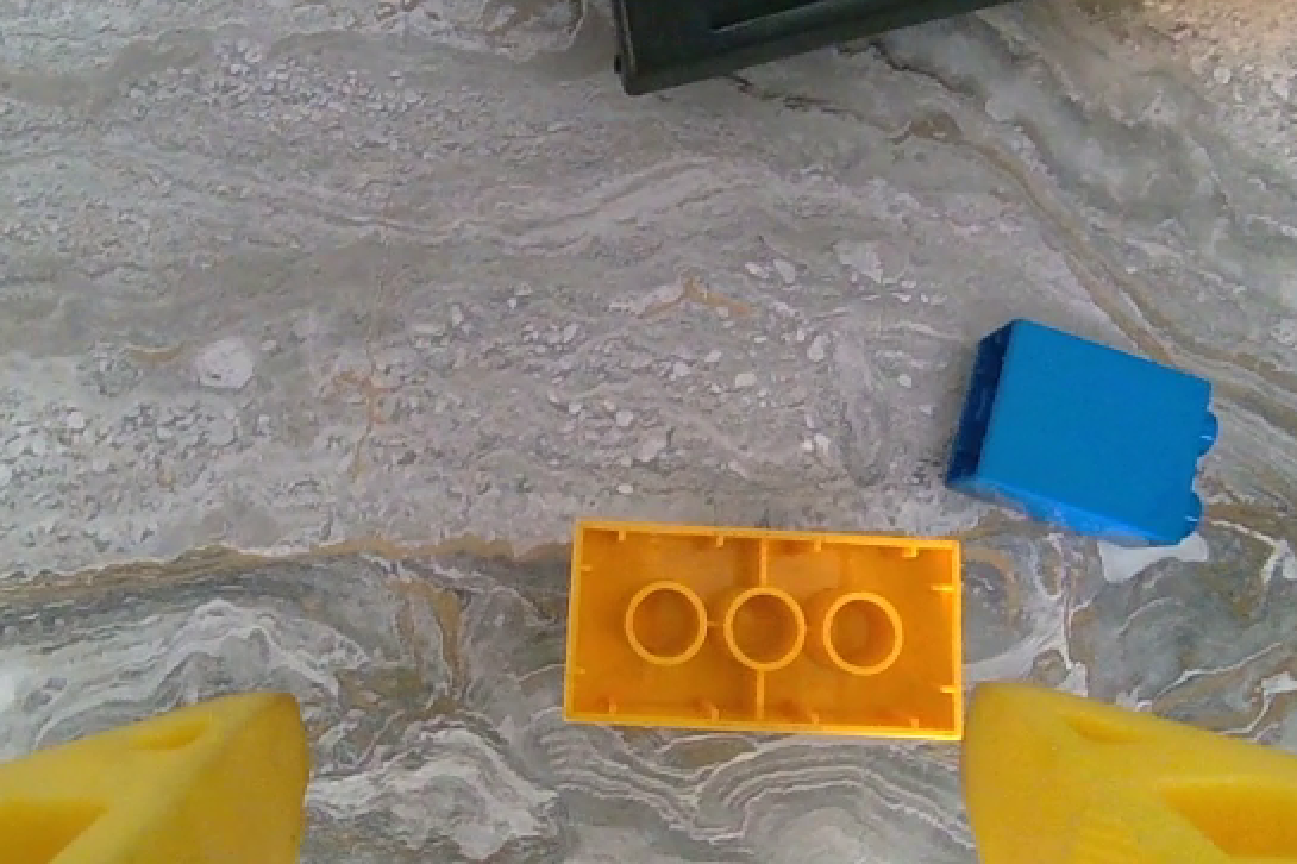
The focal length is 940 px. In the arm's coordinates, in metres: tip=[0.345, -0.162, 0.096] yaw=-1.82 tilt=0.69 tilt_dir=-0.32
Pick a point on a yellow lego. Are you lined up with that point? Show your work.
Yellow lego: at (703, 627)
Where the gripper would land, going straight down: (609, 697)
Gap right in the picture ≈ 0.015 m
Gap up in the picture ≈ 0.011 m
Picture right, in the arm's axes = (cos(yaw), sin(yaw)) = (cos(-1.82), sin(-1.82)) = (-0.247, -0.969)
Picture up, in the arm's axes = (-sin(yaw), cos(yaw)) = (0.969, -0.247)
Move = gap right · picture right + gap up · picture up = 0.015 · (-0.247, -0.969) + 0.011 · (0.969, -0.247) = (0.007, -0.017) m
New position = tip + move = (0.345, -0.162) + (0.007, -0.017) = (0.352, -0.179) m
Length of the move = √(0.007² + (-0.017)²) = 0.018 m
Lined up (within 0.02 m)? 0.018 < 0.02, so yes
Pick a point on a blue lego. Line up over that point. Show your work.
Blue lego: at (1084, 434)
Where the gripper would land, going straight down: (609, 697)
Gap right in the picture ≈ 0.085 m
Gap up in the picture ≈ 0.044 m
Picture right, in the arm's axes = (cos(yaw), sin(yaw)) = (cos(-1.82), sin(-1.82)) = (-0.247, -0.969)
Picture up, in the arm's axes = (-sin(yaw), cos(yaw)) = (0.969, -0.247)
Move = gap right · picture right + gap up · picture up = 0.085 · (-0.247, -0.969) + 0.044 · (0.969, -0.247) = (0.022, -0.093) m
New position = tip + move = (0.345, -0.162) + (0.022, -0.093) = (0.367, -0.255) m
Length of the move = √(0.022² + (-0.093)²) = 0.096 m
Already lined up (within 0.02 m)? 0.096 ≥ 0.02, so no
